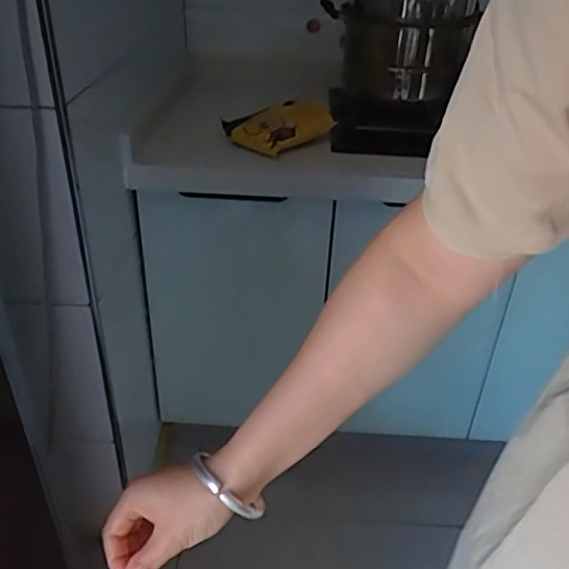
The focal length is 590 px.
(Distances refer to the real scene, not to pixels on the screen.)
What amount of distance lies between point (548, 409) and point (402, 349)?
0.835 feet

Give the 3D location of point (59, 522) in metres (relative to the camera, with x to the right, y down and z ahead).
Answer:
(-0.397, 0.420, 1.038)

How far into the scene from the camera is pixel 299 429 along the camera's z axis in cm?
41.7

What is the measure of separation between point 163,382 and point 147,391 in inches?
1.97

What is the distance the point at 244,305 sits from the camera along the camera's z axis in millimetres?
1467

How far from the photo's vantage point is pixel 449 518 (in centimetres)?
133.0

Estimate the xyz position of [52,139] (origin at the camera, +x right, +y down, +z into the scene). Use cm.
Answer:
(-29.7, -18.6, 75.4)

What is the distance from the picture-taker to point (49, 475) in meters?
1.02

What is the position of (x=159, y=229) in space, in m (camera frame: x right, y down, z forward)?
(-0.257, -0.113, 1.212)

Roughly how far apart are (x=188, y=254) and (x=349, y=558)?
755mm

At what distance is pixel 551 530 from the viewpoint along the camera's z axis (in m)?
0.52

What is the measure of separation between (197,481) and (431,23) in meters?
0.99

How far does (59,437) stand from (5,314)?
0.846 ft

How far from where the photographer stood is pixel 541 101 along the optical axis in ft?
0.84

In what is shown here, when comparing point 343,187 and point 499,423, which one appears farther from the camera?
point 499,423

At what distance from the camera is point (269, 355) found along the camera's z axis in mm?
1557

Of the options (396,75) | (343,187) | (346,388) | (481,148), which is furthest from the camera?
(396,75)

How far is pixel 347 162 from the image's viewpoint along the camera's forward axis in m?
1.04

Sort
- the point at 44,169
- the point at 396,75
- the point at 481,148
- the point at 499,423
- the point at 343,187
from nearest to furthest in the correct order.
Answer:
the point at 481,148 < the point at 44,169 < the point at 343,187 < the point at 396,75 < the point at 499,423

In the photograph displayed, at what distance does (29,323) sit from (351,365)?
665mm

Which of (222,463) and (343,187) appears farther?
(343,187)

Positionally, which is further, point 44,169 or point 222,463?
point 44,169

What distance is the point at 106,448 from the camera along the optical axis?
1.06m
